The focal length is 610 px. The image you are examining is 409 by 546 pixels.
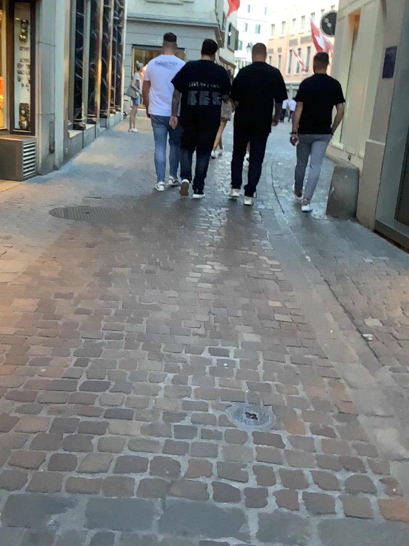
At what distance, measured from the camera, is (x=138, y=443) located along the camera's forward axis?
7.37ft

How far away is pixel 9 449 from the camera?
2.16 meters

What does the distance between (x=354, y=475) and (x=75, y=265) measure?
8.71ft

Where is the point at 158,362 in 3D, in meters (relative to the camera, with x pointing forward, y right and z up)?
(2.90, -0.21, -0.42)

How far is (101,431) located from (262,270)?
2.37 m

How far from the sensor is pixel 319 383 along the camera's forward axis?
9.37 feet

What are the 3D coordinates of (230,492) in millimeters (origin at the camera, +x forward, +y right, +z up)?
(2027, 85, -711)

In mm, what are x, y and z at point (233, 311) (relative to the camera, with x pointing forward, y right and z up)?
(3607, 171, -222)

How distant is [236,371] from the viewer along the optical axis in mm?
2885

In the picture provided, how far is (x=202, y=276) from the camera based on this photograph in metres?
4.19

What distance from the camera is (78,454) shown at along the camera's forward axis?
215 centimetres

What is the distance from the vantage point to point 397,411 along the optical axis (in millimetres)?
2653

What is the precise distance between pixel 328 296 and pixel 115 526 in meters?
2.49

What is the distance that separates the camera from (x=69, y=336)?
10.2ft

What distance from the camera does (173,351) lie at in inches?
119
